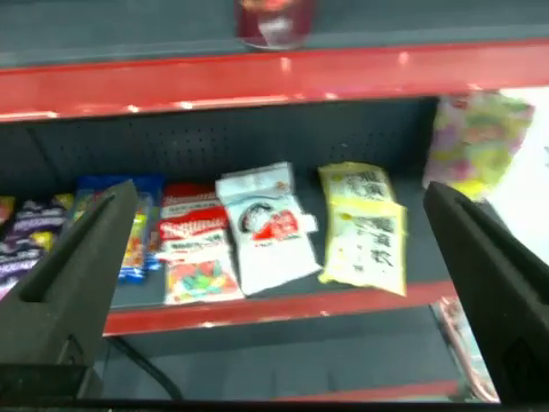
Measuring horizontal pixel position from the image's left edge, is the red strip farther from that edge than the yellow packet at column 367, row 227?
no
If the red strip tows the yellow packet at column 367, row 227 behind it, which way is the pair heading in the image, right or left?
left
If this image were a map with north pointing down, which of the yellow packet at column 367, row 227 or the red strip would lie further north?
the yellow packet
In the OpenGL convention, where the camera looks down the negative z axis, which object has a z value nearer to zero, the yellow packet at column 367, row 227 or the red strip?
the red strip
